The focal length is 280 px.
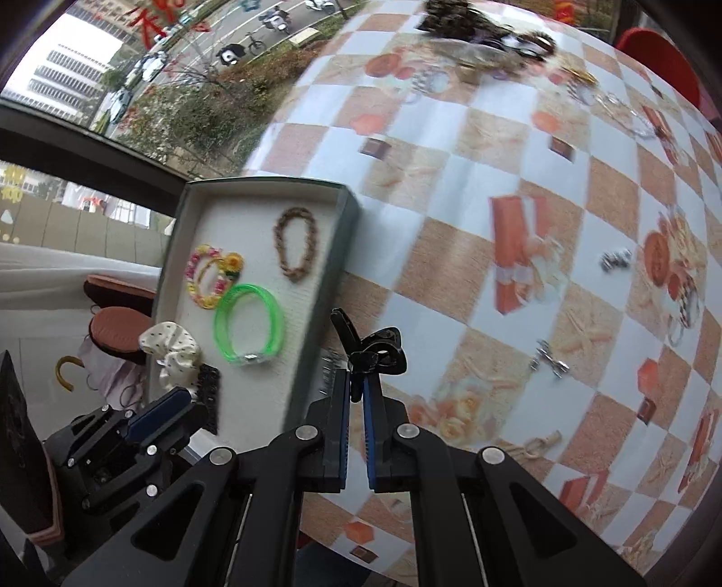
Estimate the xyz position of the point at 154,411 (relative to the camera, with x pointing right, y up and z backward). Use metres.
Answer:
(-0.131, -0.068, -0.138)

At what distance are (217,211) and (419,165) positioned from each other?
224 mm

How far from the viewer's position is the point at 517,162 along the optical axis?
18.2cm

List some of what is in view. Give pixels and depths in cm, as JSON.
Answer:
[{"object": "table", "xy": [451, 190], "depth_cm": 20.1}]

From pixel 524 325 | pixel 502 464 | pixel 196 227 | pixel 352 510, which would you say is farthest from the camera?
pixel 196 227

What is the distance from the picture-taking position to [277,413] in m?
0.235

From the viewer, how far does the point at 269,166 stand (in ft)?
0.857

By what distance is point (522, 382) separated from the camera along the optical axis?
0.173 metres

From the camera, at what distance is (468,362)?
18.9cm

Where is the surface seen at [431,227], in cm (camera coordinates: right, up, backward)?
(6.1, 6.3, -20.5)

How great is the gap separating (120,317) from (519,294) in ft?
2.038

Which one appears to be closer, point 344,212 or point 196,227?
point 344,212

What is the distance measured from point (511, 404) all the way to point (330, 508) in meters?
0.189

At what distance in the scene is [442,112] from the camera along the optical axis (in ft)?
0.674

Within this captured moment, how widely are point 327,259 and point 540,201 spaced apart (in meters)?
0.178

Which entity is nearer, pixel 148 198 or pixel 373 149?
pixel 373 149

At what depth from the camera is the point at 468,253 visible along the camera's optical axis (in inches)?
7.66

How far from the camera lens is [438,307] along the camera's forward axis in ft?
0.656
